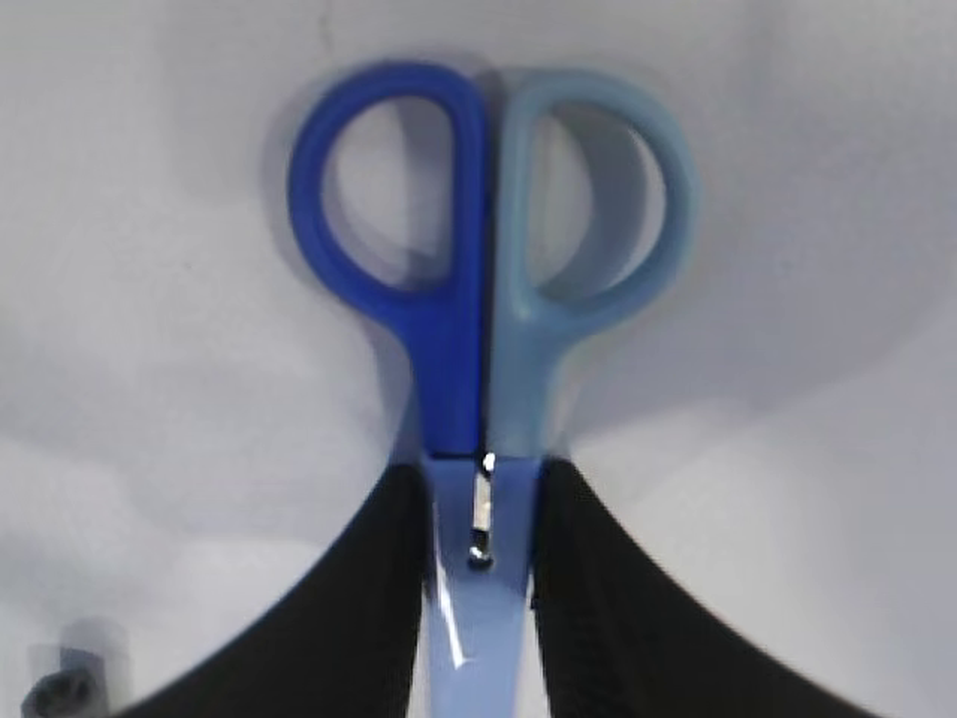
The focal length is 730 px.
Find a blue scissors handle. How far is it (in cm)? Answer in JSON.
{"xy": [437, 320], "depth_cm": 10.1}
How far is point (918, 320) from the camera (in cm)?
10.8
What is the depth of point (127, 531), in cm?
12.1
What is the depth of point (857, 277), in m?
0.106
